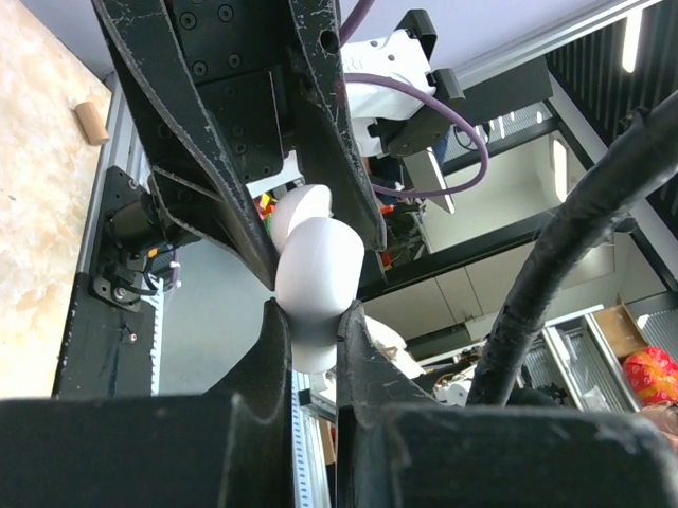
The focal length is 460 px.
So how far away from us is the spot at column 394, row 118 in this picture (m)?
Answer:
0.425
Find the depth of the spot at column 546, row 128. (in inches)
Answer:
171.8
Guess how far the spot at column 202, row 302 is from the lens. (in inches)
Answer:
26.9
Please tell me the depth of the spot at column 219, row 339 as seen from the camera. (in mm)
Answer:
693
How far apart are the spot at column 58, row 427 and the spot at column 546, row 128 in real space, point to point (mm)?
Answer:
4903
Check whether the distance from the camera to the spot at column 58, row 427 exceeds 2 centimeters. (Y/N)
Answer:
Y.
